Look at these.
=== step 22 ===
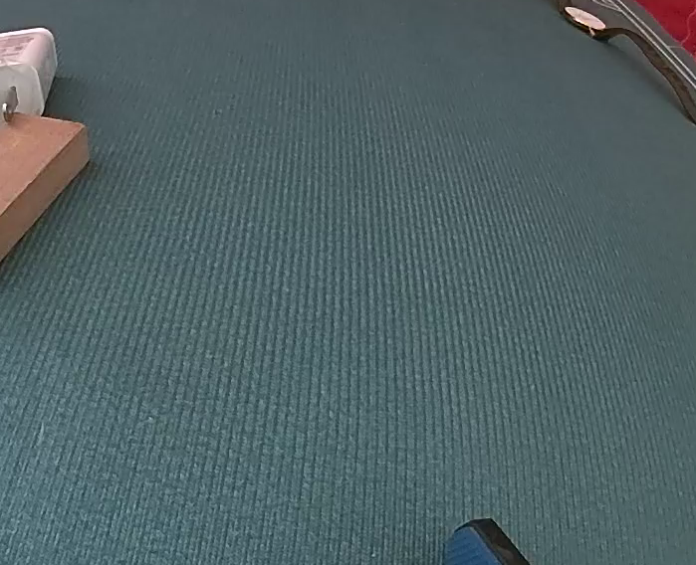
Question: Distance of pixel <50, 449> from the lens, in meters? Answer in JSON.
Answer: {"answer_m": 0.111}

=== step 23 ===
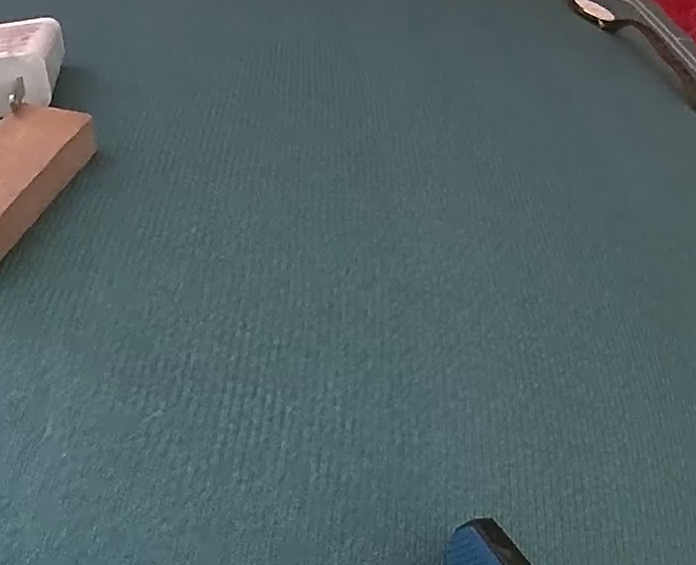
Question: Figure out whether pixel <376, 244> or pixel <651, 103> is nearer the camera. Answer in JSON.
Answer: {"answer": "pixel <376, 244>"}

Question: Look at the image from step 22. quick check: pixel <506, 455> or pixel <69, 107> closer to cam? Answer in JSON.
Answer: {"answer": "pixel <506, 455>"}

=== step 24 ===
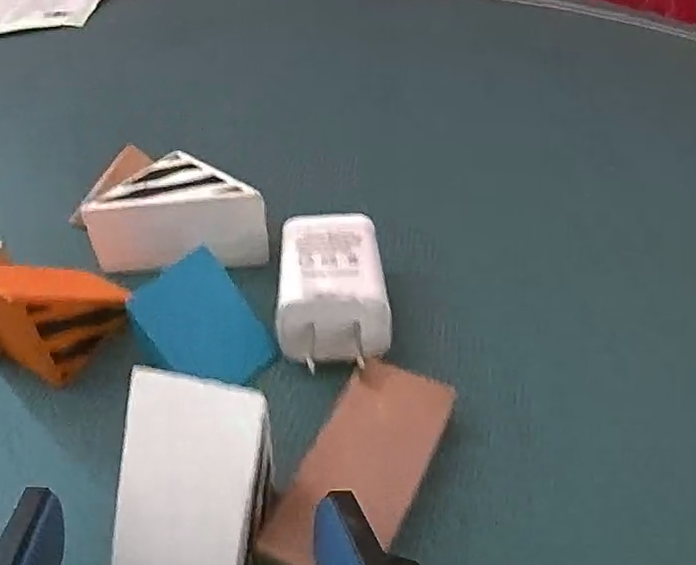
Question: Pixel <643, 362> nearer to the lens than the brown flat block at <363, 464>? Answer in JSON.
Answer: {"answer": false}

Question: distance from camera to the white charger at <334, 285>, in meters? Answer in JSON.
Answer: {"answer_m": 0.167}

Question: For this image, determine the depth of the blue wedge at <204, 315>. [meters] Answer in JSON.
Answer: {"answer_m": 0.168}

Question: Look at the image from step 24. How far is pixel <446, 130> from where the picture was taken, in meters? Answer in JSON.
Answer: {"answer_m": 0.272}

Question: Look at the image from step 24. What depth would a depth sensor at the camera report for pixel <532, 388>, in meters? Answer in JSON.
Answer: {"answer_m": 0.175}

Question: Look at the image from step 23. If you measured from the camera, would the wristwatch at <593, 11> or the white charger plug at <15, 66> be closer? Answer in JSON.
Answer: {"answer": "white charger plug"}

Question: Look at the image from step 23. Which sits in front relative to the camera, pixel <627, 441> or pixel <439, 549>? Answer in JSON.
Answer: {"answer": "pixel <439, 549>"}

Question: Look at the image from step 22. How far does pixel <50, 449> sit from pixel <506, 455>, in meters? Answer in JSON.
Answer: {"answer_m": 0.100}

